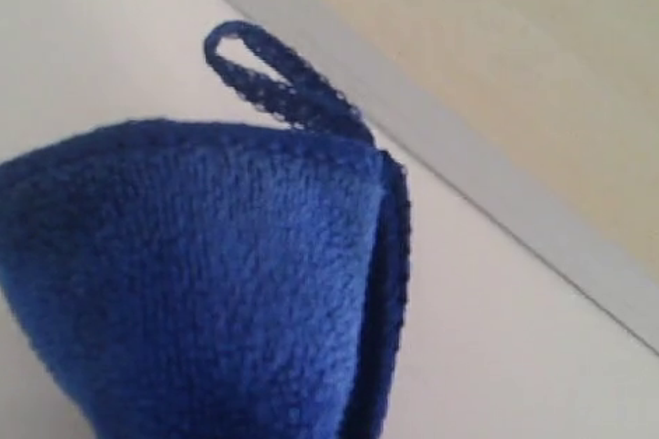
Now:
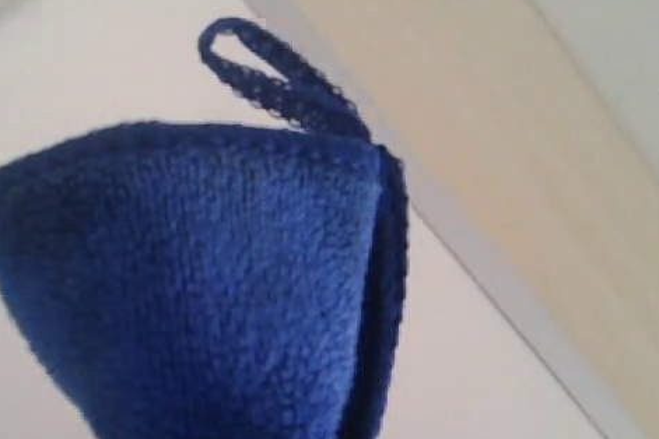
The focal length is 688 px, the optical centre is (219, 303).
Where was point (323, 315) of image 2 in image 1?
moved
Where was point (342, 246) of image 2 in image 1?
moved
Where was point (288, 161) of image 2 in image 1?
moved
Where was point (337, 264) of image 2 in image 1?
moved
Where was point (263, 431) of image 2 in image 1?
moved
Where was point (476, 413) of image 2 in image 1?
[448, 360]
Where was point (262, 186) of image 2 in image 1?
moved
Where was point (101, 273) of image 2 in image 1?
moved
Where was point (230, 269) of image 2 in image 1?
moved
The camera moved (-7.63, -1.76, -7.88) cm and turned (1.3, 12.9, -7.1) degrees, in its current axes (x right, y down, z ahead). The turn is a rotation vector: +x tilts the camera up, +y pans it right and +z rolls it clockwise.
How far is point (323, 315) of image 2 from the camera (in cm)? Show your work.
Same point in image 1: it moved, so can't triangulate
Depth by eye ≈ 8.8 cm
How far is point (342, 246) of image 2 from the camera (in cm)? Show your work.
Same point in image 1: it moved, so can't triangulate
Depth by eye ≈ 8.9 cm
